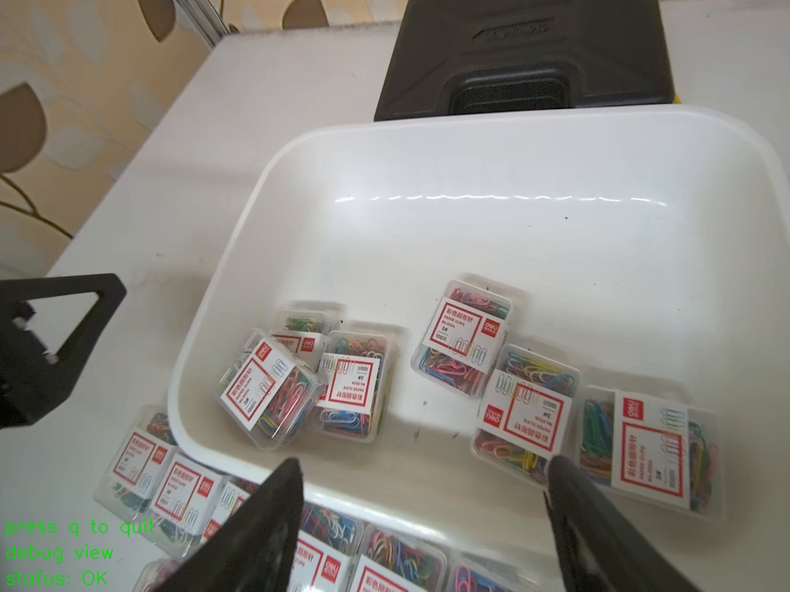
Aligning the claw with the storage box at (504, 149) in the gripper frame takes 62 mm to the right and 65 mm up.
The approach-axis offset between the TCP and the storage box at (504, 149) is 213 mm.
